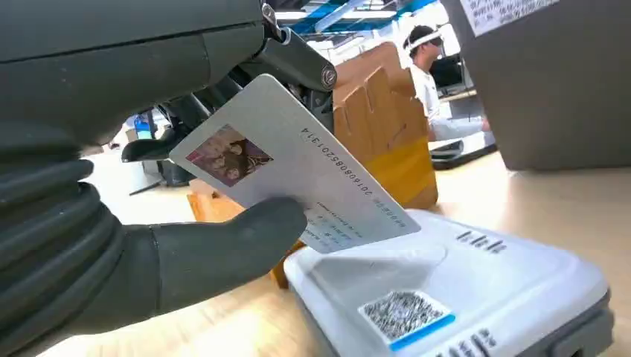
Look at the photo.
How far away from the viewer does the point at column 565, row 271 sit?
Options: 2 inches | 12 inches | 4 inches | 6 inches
4 inches

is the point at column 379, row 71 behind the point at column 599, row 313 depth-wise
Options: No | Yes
Yes

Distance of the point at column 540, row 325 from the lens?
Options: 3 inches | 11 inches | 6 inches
3 inches

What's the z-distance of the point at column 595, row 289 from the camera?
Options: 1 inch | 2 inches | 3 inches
3 inches

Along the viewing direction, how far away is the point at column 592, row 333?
3 inches

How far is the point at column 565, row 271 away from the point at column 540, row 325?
1 inch

